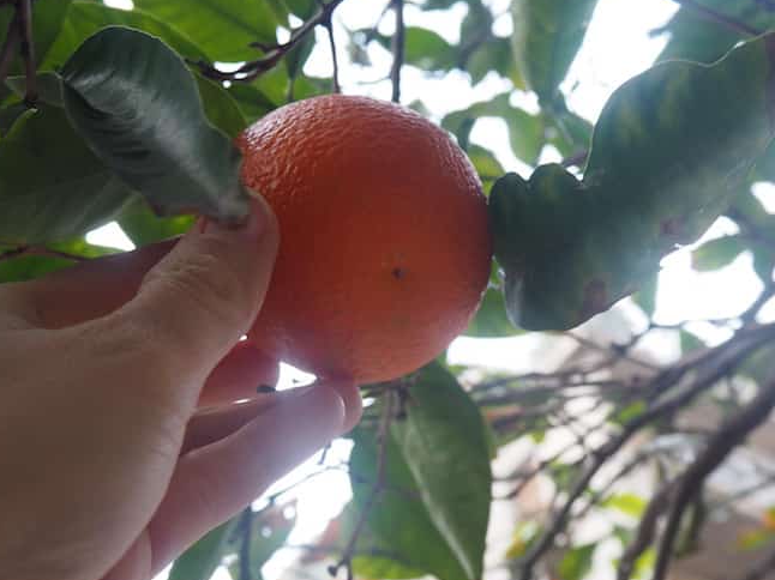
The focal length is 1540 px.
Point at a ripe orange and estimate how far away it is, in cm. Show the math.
Pixel: (367, 236)
Edges: (341, 96), (390, 378)
Apparent size = √((390 - 341)² + (378 - 96)²) = 286 px
Actual size ≈ 7.3 cm
Depth = focal length · actual size / apparent size = 1540 · 7.3 / 286 = 39.3 cm
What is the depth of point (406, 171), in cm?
39.3
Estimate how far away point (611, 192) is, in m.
0.380
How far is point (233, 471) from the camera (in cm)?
44.3
